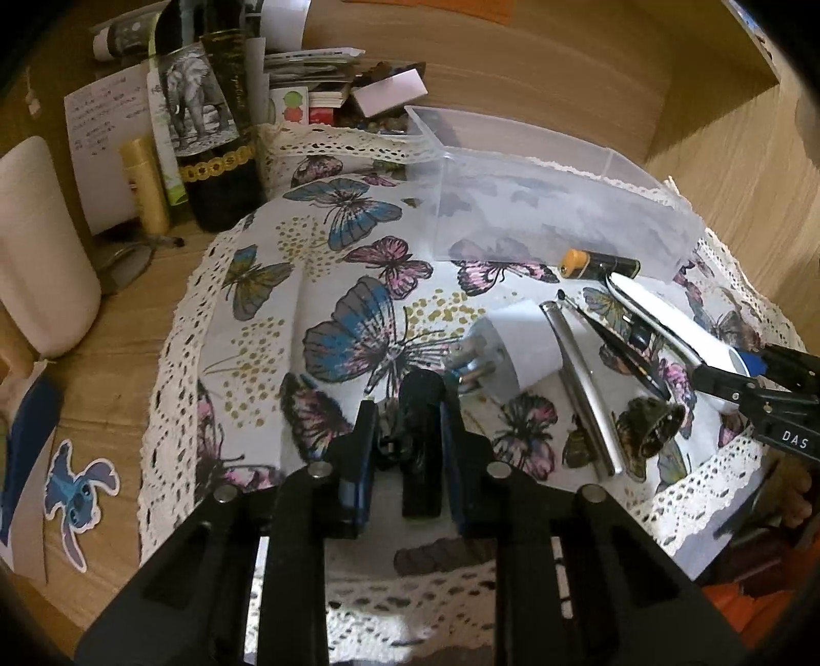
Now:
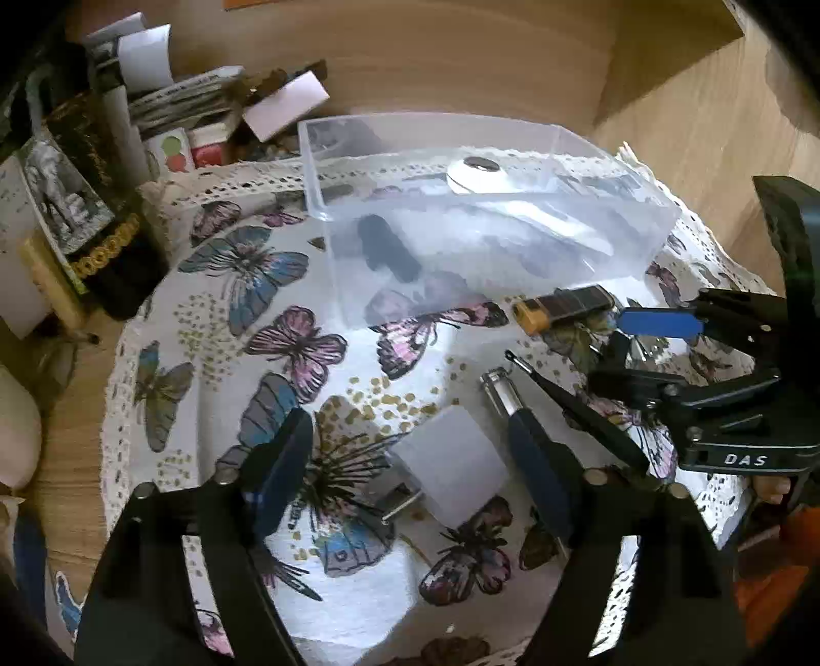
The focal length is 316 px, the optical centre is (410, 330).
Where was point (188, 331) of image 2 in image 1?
[288, 242]
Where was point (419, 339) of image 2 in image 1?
[490, 277]
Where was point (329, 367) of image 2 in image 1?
[419, 279]
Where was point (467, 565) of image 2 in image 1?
[519, 448]
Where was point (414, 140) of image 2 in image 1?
[493, 141]
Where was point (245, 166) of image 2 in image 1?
[352, 132]
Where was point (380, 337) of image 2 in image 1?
[460, 269]
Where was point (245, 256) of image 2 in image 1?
[347, 198]
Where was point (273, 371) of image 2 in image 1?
[370, 275]
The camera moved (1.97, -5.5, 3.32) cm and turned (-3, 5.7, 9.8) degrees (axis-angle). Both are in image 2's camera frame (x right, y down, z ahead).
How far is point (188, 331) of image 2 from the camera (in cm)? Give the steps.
In image 1: (288, 242)
Lens distortion: too large to triangulate
Depth by eye: about 15.3 cm
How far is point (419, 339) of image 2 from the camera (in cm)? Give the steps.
In image 1: (490, 277)
Lens distortion: small
Without the rotation = (490, 277) rotated by (3, -5.7, -9.8) degrees = (447, 251)
Shift in y = 251 - 339 = -88 px
Pixels from centre = 251 - 330 = -79 px
Depth = (focal length * move down - pixels from centre * move ahead) / shift = (316 * (-5.5) - (-79) * 3.32) / (-88) = (-1738 - (-262.28)) / (-88) = -1475.72 / (-88) = 16.8 cm
